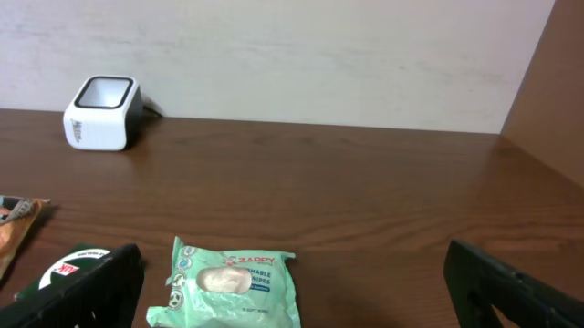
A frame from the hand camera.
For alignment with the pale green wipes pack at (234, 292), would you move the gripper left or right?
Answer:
left
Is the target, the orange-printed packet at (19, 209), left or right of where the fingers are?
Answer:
left
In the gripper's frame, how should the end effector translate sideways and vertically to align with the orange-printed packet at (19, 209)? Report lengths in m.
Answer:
left 0.268 m; down 0.091 m
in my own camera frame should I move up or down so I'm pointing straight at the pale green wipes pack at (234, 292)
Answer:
down
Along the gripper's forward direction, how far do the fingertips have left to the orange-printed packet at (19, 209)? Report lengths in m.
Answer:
approximately 0.171 m
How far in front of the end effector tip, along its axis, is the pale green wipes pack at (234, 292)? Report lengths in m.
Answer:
approximately 0.097 m
